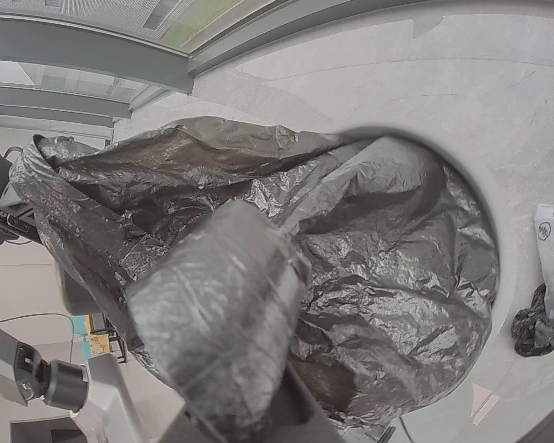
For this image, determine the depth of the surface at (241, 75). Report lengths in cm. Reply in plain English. Maybe 61.2 centimetres.
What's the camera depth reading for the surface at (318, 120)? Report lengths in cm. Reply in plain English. About 45.9 centimetres from the camera.
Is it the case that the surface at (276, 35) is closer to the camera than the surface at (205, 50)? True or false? True
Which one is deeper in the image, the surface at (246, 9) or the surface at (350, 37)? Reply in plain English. It would be the surface at (246, 9).
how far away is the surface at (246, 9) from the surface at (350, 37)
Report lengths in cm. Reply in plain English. roughly 32.3 centimetres
